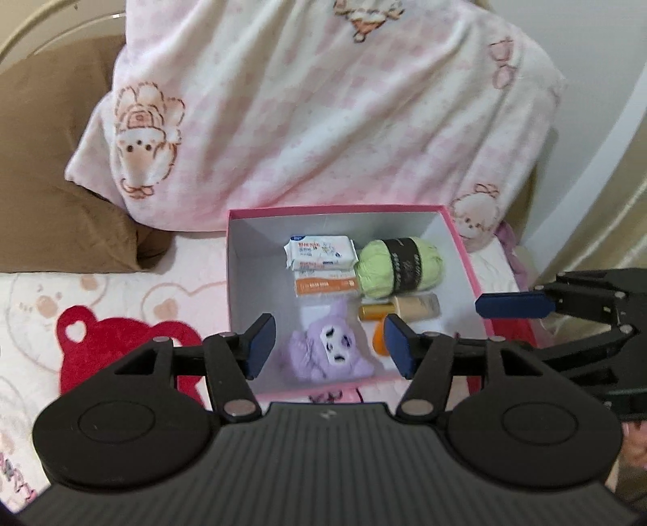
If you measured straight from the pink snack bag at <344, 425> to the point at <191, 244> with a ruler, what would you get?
No pink snack bag in view
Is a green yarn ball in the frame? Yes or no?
Yes
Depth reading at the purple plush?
338 millimetres
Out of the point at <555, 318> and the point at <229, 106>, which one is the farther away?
The point at <555, 318>
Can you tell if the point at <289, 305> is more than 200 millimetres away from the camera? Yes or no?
Yes
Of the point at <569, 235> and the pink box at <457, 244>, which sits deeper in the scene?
The point at <569, 235>
